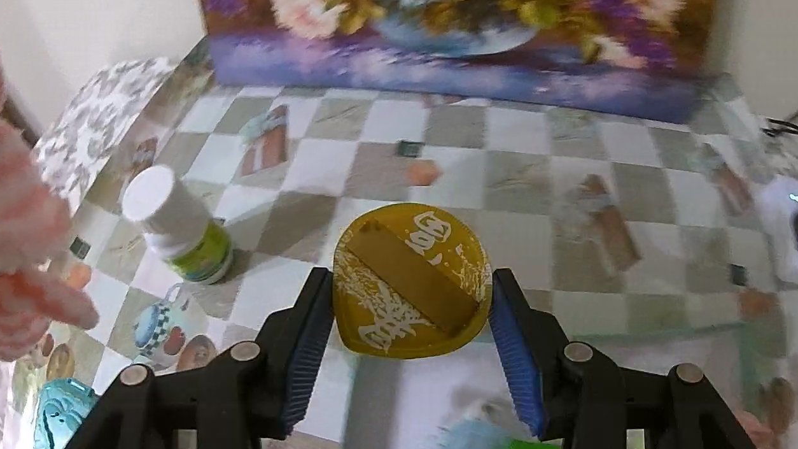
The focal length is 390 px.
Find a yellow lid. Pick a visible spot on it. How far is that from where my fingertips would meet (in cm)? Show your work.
Where the fingertips would meet: at (409, 281), depth ≈ 12.9 cm
Yellow lid: at (380, 324), depth ≈ 10.6 cm
Forward = object depth - fingertip depth = 10.6 - 12.9 = -2.3 cm
Right of the fingertips ≈ -0.9 cm
Down from the fingertips ≈ 0.7 cm
Total distance = √(forward² + right² + down²) = √((-2.3)² + (-0.9)² + 0.7²) = 2.6 cm
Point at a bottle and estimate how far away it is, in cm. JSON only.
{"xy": [185, 237], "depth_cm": 24.8}
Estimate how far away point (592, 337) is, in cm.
24.0
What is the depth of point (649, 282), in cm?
26.3
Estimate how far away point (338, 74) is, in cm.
43.2
